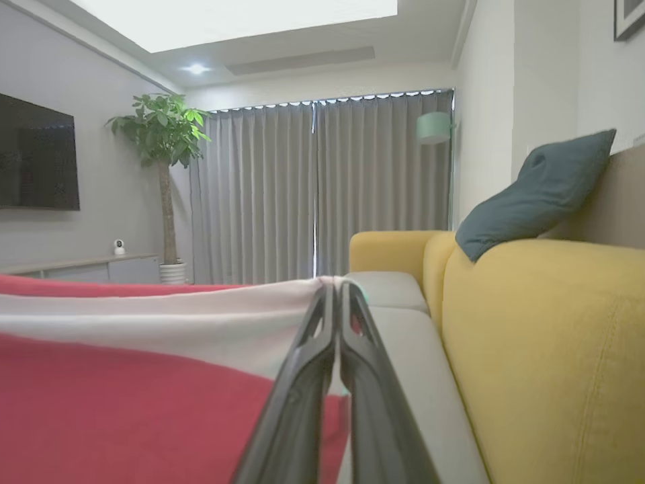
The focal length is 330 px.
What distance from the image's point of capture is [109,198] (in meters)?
2.922

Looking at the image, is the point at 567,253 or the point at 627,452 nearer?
the point at 627,452

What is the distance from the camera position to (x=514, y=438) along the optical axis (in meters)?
0.428

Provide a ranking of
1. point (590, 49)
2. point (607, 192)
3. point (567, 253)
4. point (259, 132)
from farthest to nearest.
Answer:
1. point (259, 132)
2. point (590, 49)
3. point (607, 192)
4. point (567, 253)

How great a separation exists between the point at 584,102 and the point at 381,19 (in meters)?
1.970

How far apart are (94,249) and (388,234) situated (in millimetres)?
2386

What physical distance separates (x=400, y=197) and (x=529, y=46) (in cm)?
210.0

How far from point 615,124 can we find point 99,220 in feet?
10.971

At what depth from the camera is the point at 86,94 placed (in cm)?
281.7

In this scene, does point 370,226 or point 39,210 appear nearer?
point 39,210

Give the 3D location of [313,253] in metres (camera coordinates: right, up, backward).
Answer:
(-0.101, -0.138, -3.771)

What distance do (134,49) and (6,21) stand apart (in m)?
1.086

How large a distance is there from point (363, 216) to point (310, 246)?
686 millimetres

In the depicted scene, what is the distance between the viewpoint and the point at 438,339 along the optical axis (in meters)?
1.087

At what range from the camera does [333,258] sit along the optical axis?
3.727 metres

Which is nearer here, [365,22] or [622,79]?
[622,79]

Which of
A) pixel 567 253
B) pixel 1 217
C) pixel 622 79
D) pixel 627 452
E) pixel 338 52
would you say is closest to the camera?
pixel 627 452

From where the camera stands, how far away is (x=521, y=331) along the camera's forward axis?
0.448m

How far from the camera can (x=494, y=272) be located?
0.666m

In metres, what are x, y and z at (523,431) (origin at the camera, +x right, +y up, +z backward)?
(0.264, -0.250, -0.403)

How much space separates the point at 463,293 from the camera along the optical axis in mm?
890

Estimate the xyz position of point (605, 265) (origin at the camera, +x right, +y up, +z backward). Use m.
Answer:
(0.352, -0.028, -0.390)

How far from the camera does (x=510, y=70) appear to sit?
155.3 centimetres
